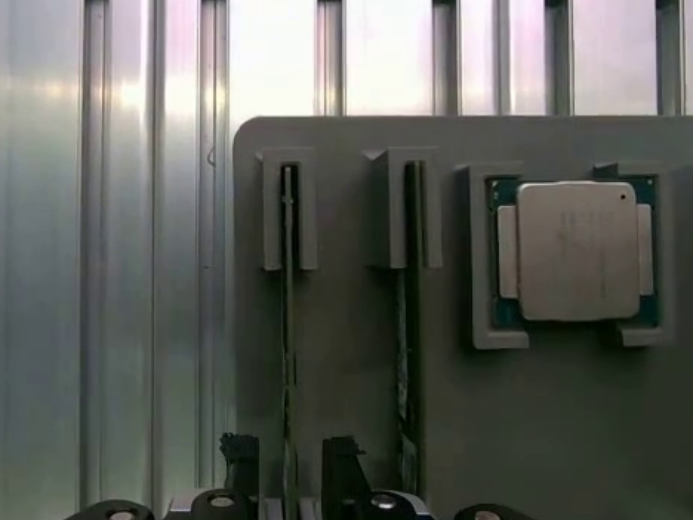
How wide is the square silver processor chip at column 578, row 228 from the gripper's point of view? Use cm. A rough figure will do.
4

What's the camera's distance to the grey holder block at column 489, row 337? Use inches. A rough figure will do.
7

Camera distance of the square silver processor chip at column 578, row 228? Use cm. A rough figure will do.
18

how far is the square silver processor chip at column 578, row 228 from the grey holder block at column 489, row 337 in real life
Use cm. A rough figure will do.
4

